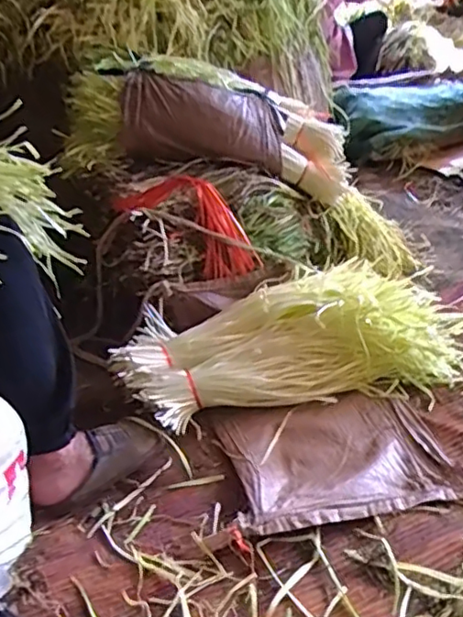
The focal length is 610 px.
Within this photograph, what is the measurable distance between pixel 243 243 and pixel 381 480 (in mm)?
571

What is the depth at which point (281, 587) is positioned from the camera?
2.453 ft

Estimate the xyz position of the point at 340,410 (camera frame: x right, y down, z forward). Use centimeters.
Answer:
(19.0, 17.8, 103.9)

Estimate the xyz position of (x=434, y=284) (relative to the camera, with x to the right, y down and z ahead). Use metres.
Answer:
(0.486, -0.056, 1.449)

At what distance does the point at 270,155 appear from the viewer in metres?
1.33

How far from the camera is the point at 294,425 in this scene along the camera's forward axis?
3.316 feet

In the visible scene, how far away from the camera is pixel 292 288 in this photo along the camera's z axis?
1.20 meters

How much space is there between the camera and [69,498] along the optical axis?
0.92m

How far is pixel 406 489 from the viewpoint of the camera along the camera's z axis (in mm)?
876

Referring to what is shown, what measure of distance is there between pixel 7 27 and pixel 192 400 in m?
1.15

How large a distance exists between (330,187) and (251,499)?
79.8cm

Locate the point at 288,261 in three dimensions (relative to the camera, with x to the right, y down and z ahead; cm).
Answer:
(12.1, -9.6, 129.0)

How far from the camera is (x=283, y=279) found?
1.26 metres

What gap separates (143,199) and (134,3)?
62.1 centimetres

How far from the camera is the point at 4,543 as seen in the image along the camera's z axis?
78.5cm

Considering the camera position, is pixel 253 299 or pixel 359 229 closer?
pixel 253 299

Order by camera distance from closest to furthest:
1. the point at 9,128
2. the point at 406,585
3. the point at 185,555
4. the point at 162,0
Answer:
the point at 406,585, the point at 185,555, the point at 9,128, the point at 162,0

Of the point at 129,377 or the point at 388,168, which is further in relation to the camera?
the point at 388,168

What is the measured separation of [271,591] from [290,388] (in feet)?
1.27

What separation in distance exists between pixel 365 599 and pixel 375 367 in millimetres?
447

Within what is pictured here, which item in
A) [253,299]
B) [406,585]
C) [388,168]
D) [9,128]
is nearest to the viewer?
[406,585]

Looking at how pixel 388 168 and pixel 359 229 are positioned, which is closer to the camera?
pixel 359 229

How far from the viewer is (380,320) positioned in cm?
106.5
